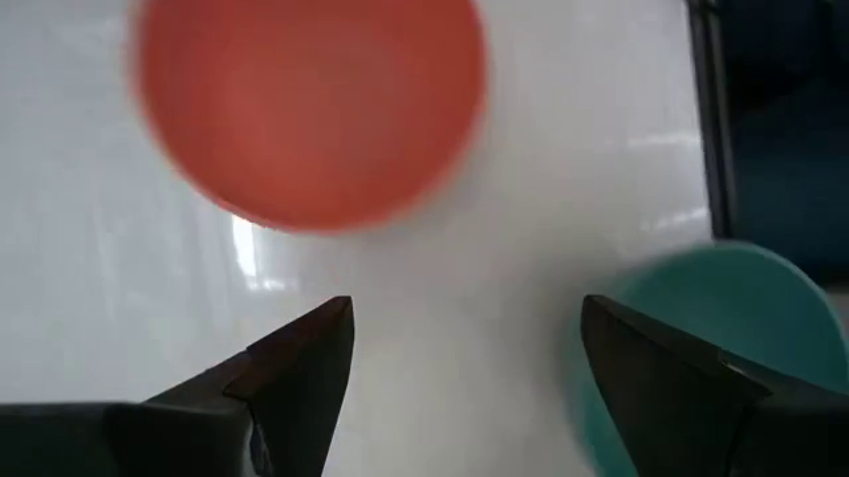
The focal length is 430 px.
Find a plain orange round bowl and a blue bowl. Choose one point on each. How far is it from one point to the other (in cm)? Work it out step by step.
Plain orange round bowl: pixel (313, 94), depth ≈ 25.7 cm
Blue bowl: pixel (723, 290), depth ≈ 25.6 cm
Difference in the image plane ≈ 27.4 cm
Depth difference = 25.7 − 25.6 = 0.1 cm
Distance = √(difference in the image plane² + depth difference²) = √(27.4² + 0.1²) = 27.4 cm
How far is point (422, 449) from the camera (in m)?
0.272
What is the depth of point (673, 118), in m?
0.308
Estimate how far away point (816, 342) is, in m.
0.234
